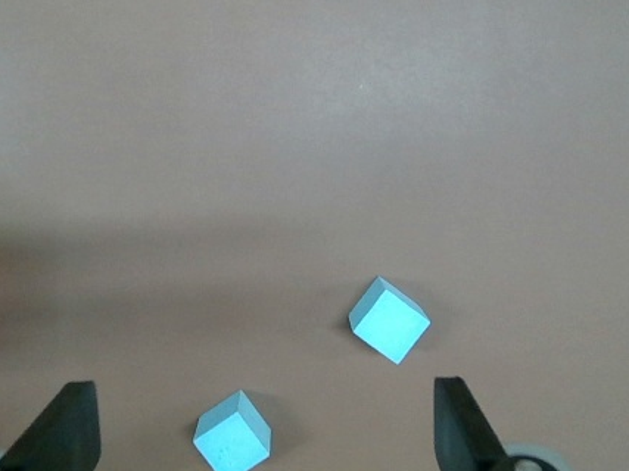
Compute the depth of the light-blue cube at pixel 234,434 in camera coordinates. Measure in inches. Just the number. 23.8
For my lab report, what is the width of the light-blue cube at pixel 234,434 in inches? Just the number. 2.9
